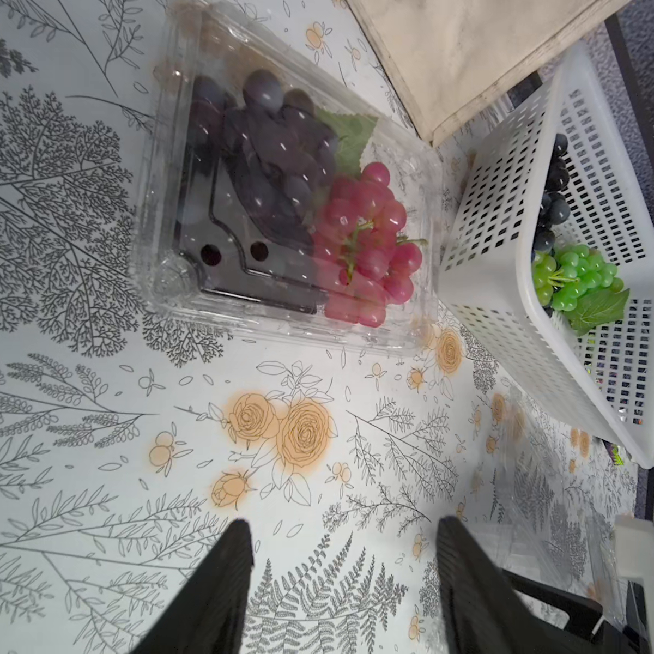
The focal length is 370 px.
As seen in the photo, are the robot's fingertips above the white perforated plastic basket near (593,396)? No.
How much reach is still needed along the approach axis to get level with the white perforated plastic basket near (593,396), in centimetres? About 17.8 cm, forward only.
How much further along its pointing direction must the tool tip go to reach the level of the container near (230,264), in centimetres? 9.1 cm from the fingertips.
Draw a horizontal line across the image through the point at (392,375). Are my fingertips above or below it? The fingertips appear below the point at (392,375) in the image.
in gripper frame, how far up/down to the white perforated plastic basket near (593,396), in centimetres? Move 9.4 cm down.
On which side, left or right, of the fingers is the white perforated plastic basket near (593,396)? Pretty sure it's right.
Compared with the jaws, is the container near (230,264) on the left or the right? Easy: left.
